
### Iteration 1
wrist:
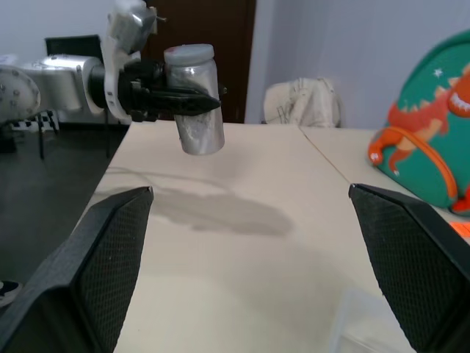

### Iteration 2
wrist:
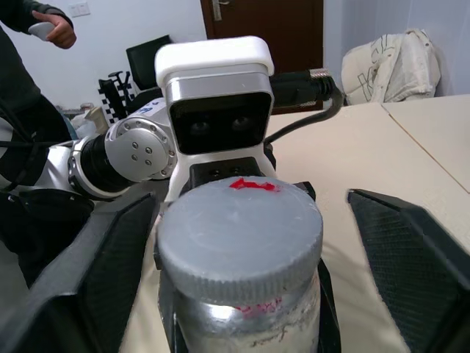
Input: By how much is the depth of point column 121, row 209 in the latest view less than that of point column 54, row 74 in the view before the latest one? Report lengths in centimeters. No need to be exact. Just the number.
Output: 21
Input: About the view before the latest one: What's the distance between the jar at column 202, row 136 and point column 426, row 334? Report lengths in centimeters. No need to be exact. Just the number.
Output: 28
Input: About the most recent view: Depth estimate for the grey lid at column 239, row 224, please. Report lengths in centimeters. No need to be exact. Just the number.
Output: 8
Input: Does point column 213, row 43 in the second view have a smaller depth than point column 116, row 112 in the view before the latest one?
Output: yep
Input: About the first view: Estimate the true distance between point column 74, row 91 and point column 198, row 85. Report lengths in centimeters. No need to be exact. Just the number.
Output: 13
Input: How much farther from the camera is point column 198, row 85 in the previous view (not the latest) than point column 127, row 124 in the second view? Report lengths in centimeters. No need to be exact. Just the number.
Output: 6
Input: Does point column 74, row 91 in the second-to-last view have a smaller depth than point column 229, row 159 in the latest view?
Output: nope
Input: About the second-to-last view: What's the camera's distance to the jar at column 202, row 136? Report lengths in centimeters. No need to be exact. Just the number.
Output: 32
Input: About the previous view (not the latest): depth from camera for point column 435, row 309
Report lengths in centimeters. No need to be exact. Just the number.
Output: 6
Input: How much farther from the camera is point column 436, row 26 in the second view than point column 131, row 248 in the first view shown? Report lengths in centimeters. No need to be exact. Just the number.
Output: 87
